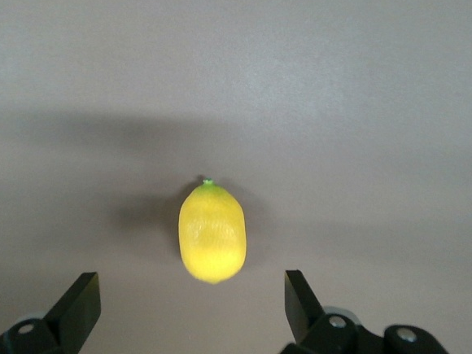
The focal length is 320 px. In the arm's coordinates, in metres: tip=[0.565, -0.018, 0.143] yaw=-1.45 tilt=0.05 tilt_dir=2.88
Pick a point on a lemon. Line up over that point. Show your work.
Lemon: at (212, 229)
Going straight down, the gripper lands at: (200, 217)
Offset right in the picture: about 0.009 m
Offset up in the picture: about -0.009 m
Picture right, in the arm's axes = (cos(yaw), sin(yaw)) = (cos(-1.45), sin(-1.45)) = (0.121, -0.993)
Picture up, in the arm's axes = (-sin(yaw), cos(yaw)) = (0.993, 0.121)
Move = offset right * picture right + offset up * picture up = 0.009 * (0.121, -0.993) + (-0.009) * (0.993, 0.121) = (-0.008, -0.010) m
Goal = tip + move = (0.565, -0.018) + (-0.008, -0.010) = (0.557, -0.028) m
Length of the move = sqrt((-0.008)^2 + (-0.010)^2) = 0.013 m
Lined up to begin with (within 0.02 m)? 0.013 < 0.02, so yes
